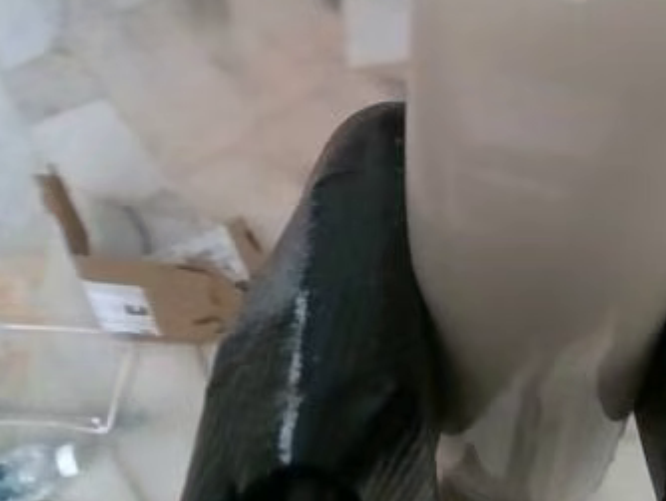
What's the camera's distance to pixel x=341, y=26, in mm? 1131
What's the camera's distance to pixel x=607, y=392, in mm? 69
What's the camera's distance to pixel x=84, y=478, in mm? 814
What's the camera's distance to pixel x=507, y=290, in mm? 59
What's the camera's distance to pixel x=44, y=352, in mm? 886
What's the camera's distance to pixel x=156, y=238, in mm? 953
